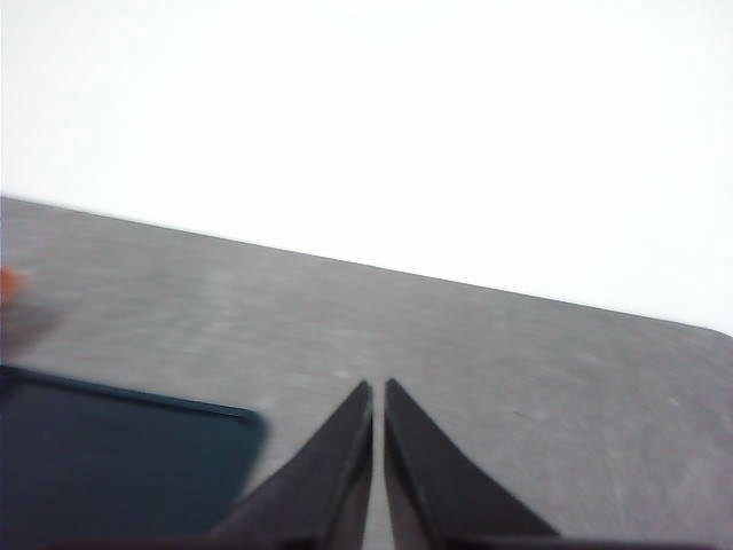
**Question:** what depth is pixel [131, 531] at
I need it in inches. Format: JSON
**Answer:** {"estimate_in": 13.8}

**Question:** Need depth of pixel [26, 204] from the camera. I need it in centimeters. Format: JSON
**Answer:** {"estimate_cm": 78.1}

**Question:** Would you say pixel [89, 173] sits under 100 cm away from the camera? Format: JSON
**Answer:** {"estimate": true}

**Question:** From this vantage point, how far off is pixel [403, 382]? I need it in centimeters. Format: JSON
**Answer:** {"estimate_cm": 55.1}

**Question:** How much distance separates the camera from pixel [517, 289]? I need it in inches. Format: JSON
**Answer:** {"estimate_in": 30.9}

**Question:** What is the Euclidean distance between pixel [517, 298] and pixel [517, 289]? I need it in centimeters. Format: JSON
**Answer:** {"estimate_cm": 1.7}

